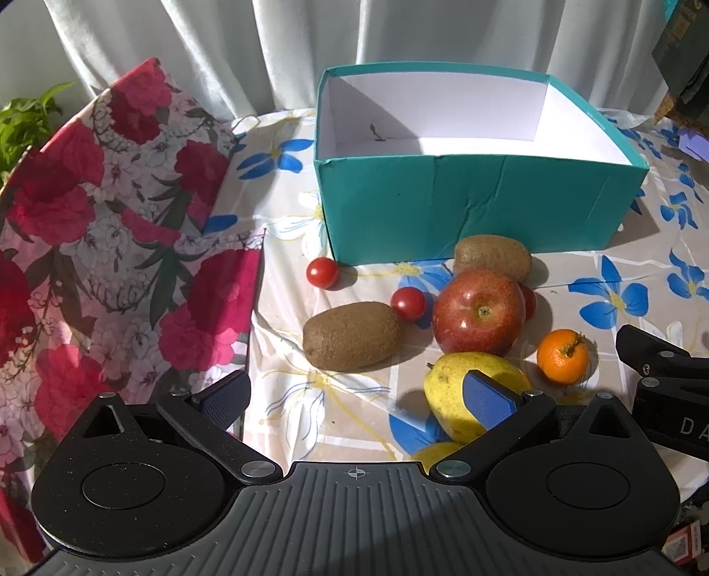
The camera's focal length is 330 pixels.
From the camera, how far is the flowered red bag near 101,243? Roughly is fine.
23 cm
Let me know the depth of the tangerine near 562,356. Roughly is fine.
19 cm
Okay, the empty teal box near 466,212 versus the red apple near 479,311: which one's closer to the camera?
the red apple
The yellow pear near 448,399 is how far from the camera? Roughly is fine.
17 cm
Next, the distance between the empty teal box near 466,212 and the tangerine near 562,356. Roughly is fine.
13 cm
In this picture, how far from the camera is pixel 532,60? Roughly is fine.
40 cm
